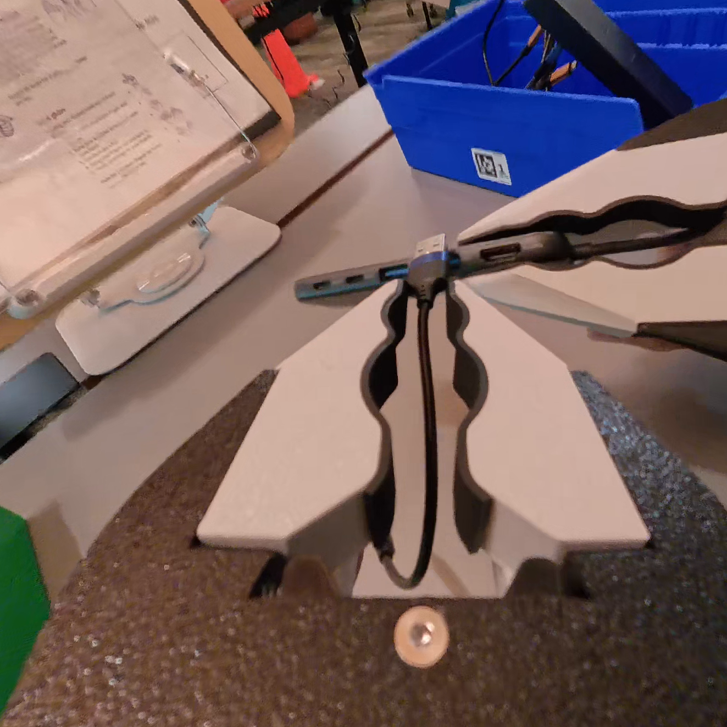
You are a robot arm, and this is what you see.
Would you say pixel (344, 157) lies more than 120cm from where the camera is?
=> No.
When you look at this picture and think about how far things are from the camera, which would you say is nearer, pixel (573, 200) or the hub seen at (354, 282)?
=> Pixel (573, 200).
Estimate the camera's range to pixel (237, 533). No need to be exact.
=> About 7cm.
